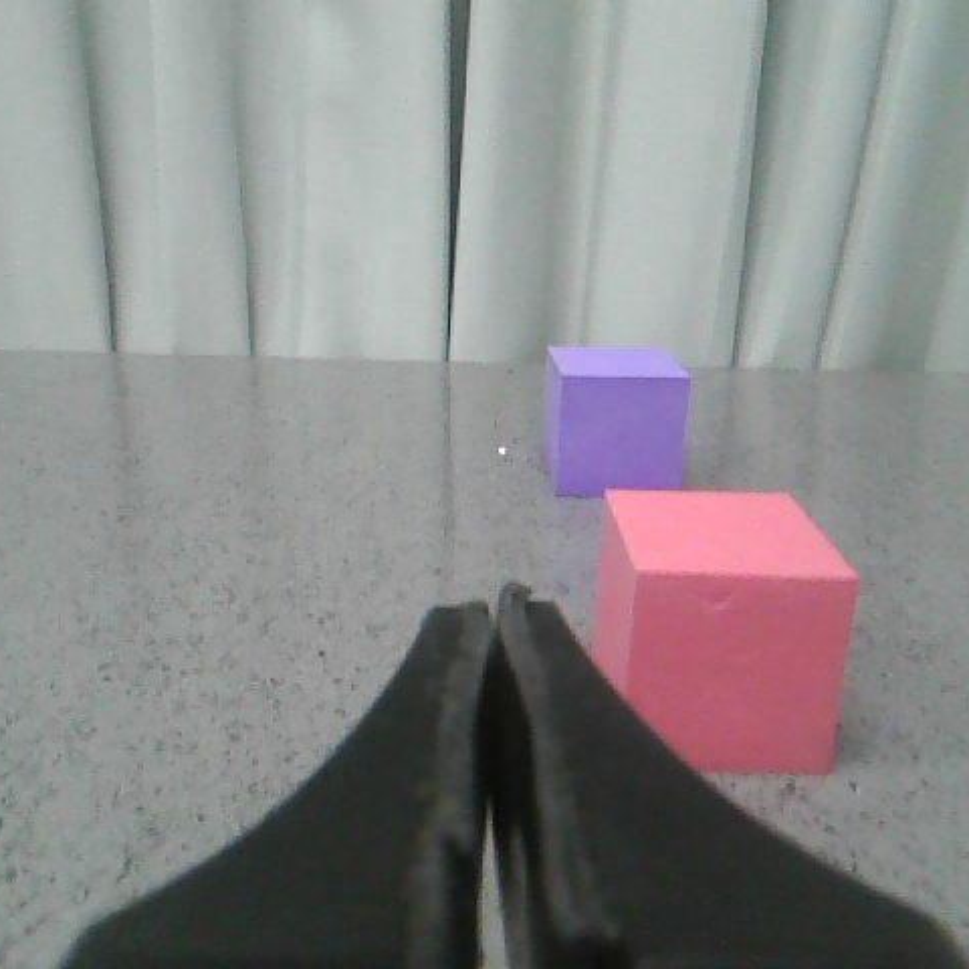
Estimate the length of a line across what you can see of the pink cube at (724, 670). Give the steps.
Real span ≈ 8.1 cm
Opposite edges: (722, 770), (728, 494)
Span in pixels = √((728 - 722)² + (770 - 494)²) = 276 px
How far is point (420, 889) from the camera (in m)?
0.06
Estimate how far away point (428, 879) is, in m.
0.07
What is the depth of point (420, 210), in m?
0.70
